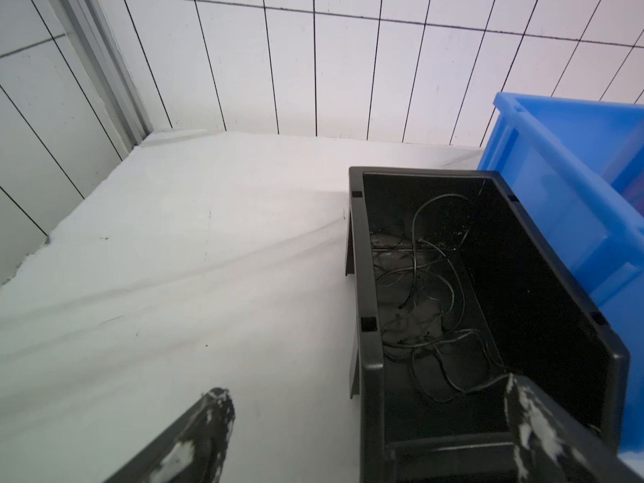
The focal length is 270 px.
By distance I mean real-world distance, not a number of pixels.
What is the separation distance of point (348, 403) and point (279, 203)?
0.630 feet

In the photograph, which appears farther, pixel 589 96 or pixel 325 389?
pixel 589 96

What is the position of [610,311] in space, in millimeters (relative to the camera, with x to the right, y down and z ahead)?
(143, 32, 118)

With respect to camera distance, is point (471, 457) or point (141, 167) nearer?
point (471, 457)

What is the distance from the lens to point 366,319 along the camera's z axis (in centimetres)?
11.4

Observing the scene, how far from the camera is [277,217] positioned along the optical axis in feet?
0.901

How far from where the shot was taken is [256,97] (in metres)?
0.371

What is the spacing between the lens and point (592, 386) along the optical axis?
4.51 inches

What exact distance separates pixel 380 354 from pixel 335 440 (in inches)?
3.20

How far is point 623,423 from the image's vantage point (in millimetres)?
109

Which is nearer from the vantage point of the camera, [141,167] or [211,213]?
[211,213]

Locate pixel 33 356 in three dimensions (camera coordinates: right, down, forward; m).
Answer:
(-0.177, 0.067, 0.190)

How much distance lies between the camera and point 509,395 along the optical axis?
0.282 ft

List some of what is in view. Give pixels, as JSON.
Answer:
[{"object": "black cables", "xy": [425, 292]}]

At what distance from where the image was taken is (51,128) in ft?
1.081

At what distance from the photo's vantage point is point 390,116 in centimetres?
36.4

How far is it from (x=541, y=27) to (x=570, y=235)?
291 mm

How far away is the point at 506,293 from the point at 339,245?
0.446 ft
